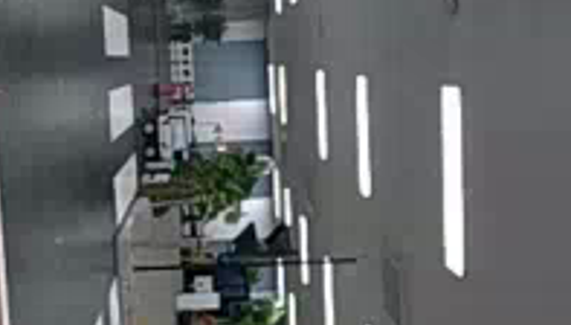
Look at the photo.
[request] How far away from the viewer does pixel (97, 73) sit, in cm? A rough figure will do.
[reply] roughly 590 cm
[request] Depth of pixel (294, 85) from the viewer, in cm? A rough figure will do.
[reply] roughly 924 cm
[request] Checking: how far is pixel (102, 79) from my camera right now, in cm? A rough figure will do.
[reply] roughly 626 cm
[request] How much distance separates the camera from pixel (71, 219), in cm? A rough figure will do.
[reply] roughly 465 cm
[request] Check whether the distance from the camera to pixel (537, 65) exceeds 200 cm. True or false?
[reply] true
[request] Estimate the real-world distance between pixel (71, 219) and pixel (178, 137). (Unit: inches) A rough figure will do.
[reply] roughly 197 in
